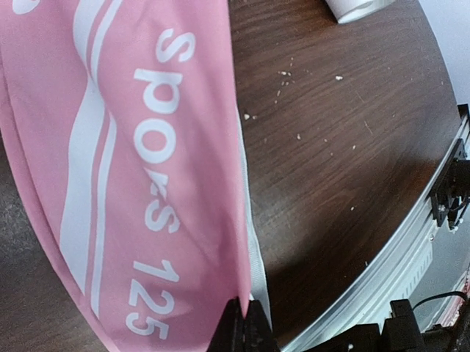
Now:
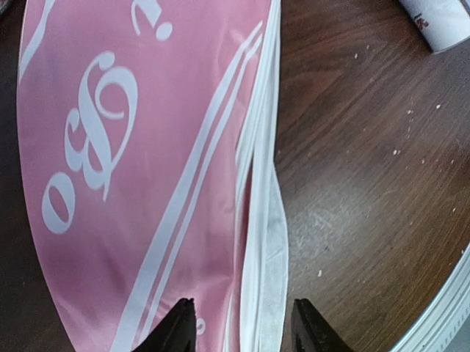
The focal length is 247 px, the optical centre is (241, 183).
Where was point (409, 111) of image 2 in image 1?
[283, 73]
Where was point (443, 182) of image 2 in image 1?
[334, 169]
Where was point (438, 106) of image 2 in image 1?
[338, 78]
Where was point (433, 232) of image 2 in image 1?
[313, 232]
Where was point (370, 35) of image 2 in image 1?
out of view
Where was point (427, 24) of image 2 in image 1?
out of view
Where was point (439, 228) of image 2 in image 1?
[324, 228]
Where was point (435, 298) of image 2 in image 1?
[321, 317]
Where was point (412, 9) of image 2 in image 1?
out of view
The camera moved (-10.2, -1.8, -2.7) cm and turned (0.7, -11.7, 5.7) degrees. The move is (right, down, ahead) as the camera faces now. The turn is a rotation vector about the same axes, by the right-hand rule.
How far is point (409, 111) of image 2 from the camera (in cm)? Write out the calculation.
Same point in image 1: (283, 73)
Lens distortion: too large to triangulate
Estimated depth ~ 19.2 cm
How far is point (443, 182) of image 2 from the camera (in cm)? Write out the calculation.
Same point in image 1: (334, 169)
Lens distortion: too large to triangulate
Estimated depth ~ 20.4 cm
